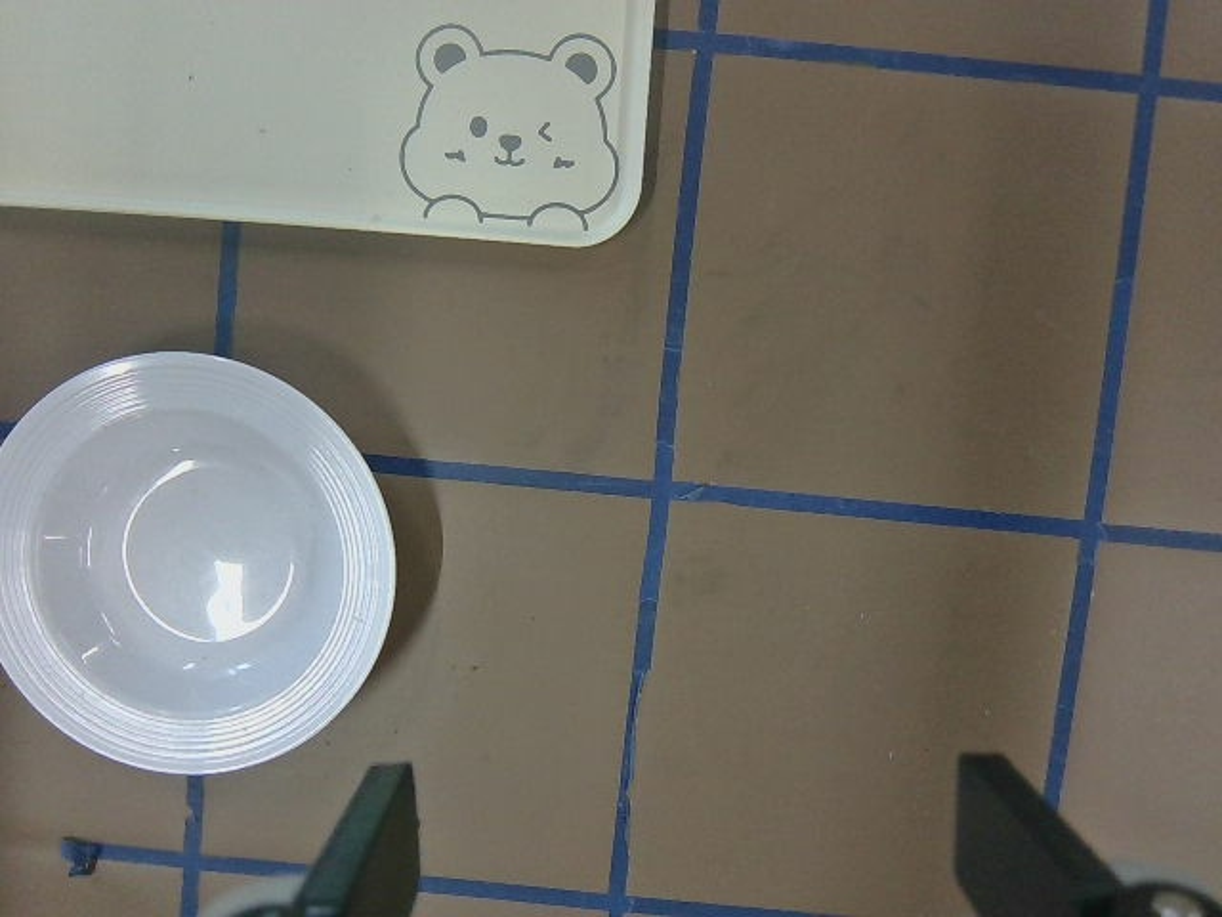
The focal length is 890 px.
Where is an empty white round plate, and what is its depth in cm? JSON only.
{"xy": [188, 560], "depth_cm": 49.0}
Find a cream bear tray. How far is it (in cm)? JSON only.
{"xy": [228, 94], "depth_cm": 47.2}
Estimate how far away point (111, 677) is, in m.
0.48
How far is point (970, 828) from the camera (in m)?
0.14
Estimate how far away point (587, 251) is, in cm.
48.0
